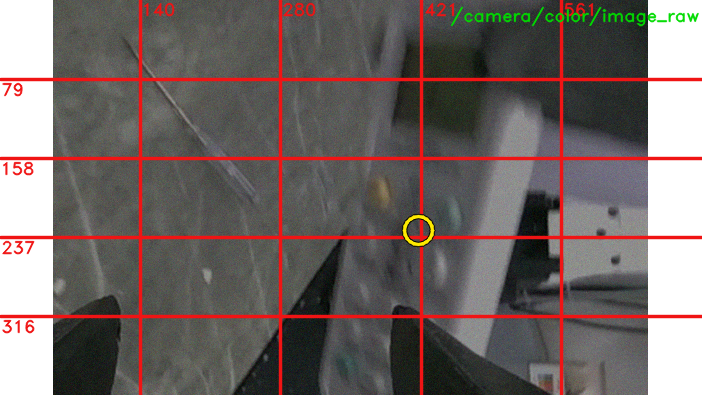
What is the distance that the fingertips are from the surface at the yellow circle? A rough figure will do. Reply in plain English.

0.05 m in a straight line.

